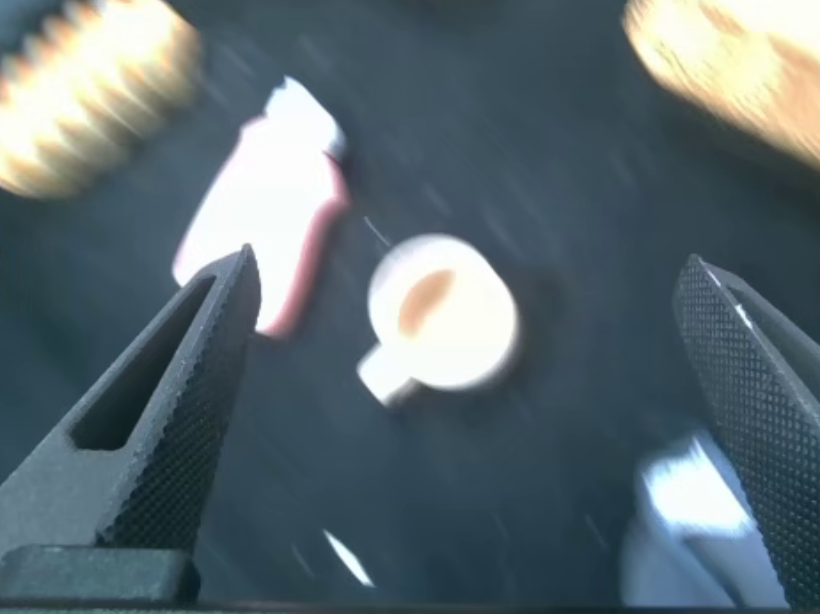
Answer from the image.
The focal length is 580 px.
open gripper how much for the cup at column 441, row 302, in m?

The breadth of the cup at column 441, row 302 is about 0.062 m.

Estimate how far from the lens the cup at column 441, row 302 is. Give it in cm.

Seen from the camera, the cup at column 441, row 302 lies at a depth of 25.1 cm.

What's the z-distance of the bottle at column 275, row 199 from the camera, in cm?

Along the camera's viewing axis, the bottle at column 275, row 199 is 28.1 cm out.

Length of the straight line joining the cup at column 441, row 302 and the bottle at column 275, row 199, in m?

Measured point to point, the cup at column 441, row 302 and the bottle at column 275, row 199 are 0.098 m apart.

